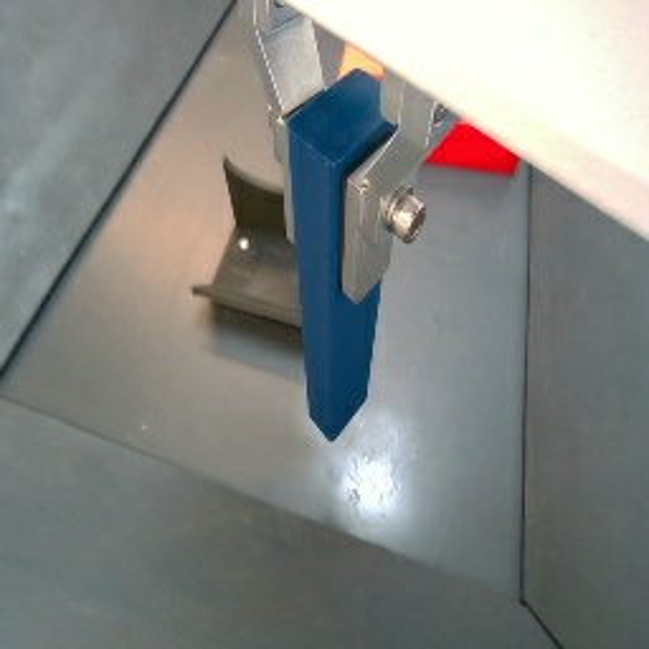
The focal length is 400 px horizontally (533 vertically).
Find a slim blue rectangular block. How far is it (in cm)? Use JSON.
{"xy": [343, 125], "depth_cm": 12.1}
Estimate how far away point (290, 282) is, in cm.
42.5
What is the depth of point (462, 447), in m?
0.352
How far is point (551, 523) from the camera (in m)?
0.299
